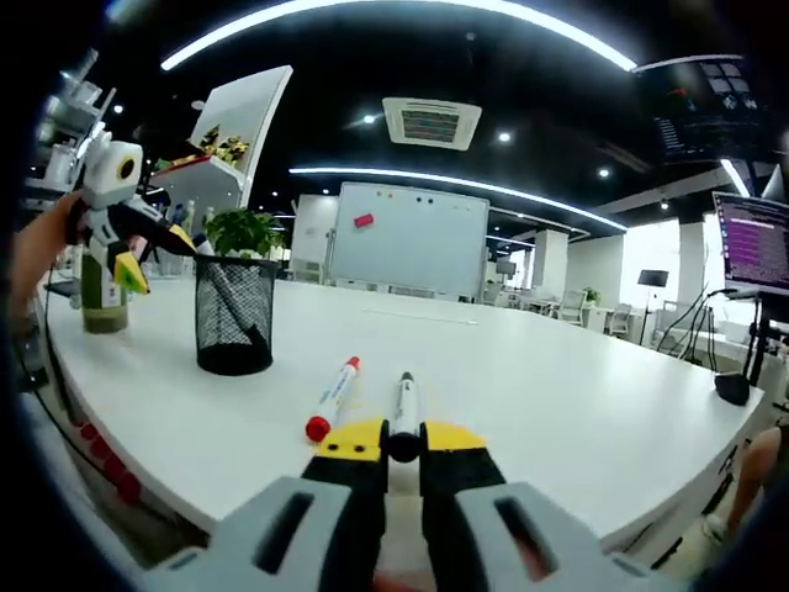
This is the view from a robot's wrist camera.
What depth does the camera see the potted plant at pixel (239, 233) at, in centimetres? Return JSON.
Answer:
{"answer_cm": 81.9}
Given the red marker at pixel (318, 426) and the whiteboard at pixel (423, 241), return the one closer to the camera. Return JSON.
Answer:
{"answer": "red marker"}
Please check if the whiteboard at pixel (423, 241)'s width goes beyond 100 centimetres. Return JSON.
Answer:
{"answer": false}
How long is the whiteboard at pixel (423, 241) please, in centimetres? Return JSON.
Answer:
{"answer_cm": 88.0}
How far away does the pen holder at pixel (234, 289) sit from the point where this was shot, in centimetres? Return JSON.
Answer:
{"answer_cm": 17.1}
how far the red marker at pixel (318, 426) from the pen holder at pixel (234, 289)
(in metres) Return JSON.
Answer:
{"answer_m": 0.126}
